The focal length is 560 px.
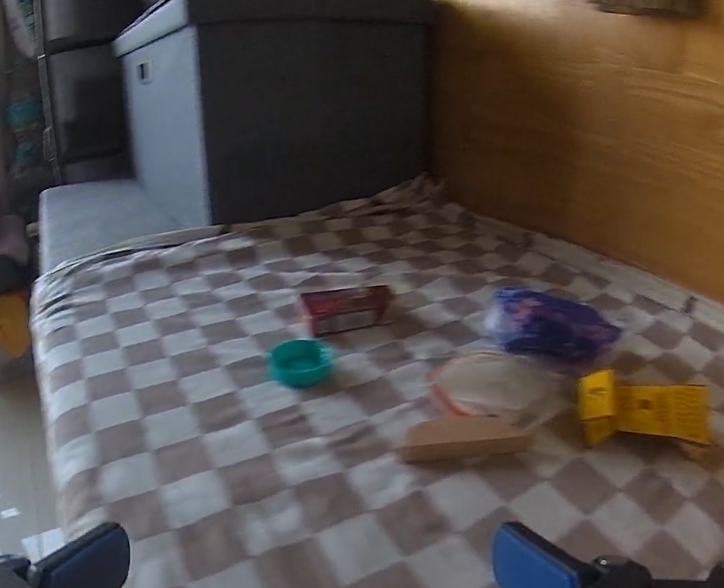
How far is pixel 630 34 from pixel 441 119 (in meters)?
0.355

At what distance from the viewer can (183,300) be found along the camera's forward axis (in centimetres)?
56.4

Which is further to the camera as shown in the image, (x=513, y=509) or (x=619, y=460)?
(x=619, y=460)

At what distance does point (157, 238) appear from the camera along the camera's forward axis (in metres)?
0.695

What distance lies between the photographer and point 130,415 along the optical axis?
0.380m

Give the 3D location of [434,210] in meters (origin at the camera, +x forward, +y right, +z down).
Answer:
(0.840, 0.109, -0.127)

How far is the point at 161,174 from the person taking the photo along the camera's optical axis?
36.78 inches

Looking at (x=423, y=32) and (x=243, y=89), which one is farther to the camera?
(x=423, y=32)

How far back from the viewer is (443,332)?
1.671 feet

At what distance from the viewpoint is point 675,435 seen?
331 millimetres

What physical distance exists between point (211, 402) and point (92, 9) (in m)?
1.179

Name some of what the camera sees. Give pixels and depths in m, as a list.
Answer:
- teal lid [302,365]: 0.447 m
- checkered bed cover [304,499]: 0.311 m
- wooden wall panel [683,129]: 0.500 m
- blue plastic bag [550,323]: 0.451 m
- yellow carton [645,414]: 0.349 m
- red box [346,310]: 0.503 m

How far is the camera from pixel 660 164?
0.536 meters

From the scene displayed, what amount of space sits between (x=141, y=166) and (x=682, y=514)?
1.142 meters

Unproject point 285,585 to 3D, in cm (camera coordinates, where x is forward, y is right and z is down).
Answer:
(25.2, -3.7, 14.4)

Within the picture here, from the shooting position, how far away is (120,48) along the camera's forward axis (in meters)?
1.096

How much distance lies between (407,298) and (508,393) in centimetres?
21.0

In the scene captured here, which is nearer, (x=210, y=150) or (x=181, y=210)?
(x=210, y=150)
